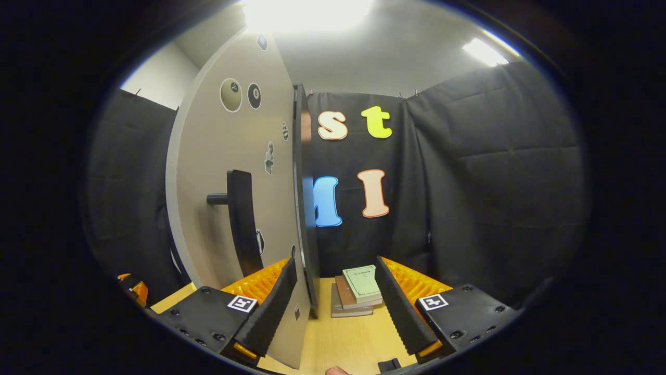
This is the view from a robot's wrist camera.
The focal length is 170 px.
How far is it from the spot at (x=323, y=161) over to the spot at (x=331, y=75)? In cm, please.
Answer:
around 87.7 cm
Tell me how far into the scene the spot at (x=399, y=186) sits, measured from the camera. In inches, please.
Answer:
around 37.7 in
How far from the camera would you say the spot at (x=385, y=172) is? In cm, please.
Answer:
around 95.7 cm
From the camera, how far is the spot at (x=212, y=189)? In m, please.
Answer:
around 0.134 m
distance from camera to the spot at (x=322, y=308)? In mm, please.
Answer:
around 532 mm
